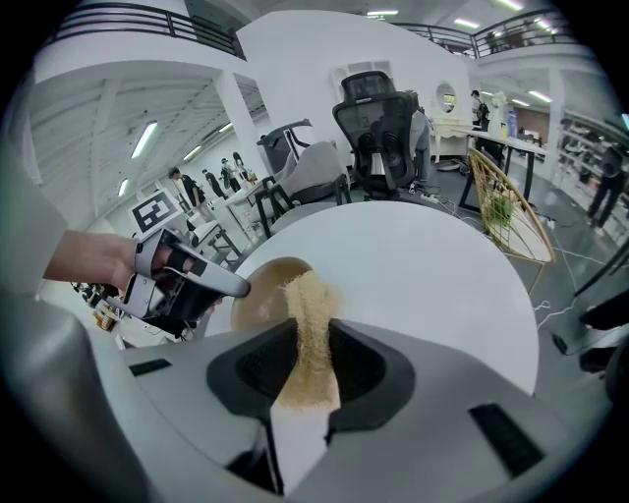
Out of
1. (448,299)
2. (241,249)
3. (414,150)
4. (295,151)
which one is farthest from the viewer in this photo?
(241,249)

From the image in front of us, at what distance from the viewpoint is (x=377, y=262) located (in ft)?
0.719

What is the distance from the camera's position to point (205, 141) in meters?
3.721

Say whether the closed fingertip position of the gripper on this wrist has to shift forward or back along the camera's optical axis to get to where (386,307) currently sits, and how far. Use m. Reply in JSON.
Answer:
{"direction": "forward", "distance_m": 0.061}

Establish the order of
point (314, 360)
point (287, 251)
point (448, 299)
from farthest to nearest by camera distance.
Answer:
point (287, 251) → point (448, 299) → point (314, 360)

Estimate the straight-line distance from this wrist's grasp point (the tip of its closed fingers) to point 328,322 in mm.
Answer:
17

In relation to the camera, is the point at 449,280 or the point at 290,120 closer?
the point at 449,280

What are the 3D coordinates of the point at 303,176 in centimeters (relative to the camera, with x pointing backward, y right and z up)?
(-97.8, -8.6, 50.7)

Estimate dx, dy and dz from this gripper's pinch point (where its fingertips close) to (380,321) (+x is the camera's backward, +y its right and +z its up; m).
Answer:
(-0.051, 0.085, -0.034)

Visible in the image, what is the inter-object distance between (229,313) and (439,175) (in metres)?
2.861

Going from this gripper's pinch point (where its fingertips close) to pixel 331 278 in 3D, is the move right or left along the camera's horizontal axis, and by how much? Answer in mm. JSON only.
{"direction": "right", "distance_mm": 32}

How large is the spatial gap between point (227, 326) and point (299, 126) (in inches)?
81.25

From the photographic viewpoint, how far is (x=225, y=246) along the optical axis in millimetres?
1683

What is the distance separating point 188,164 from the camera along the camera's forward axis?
13.308 ft

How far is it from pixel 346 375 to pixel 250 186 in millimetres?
2389

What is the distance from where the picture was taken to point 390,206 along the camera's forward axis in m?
0.304

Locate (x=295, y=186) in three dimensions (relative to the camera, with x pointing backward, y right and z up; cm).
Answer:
(-100.6, -14.4, 44.6)

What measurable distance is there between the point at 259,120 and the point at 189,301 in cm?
536.4

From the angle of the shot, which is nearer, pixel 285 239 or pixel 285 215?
pixel 285 239

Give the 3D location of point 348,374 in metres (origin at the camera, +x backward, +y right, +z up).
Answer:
(-0.083, 0.023, -0.087)

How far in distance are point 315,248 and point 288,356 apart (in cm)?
20.7

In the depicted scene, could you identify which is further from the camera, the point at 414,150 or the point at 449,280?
the point at 414,150

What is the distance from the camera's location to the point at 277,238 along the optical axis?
347 mm

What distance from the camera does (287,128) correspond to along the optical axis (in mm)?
1456

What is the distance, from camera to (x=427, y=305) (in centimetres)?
14.9

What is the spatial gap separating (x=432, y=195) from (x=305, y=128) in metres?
1.712

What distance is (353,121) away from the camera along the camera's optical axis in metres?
0.805
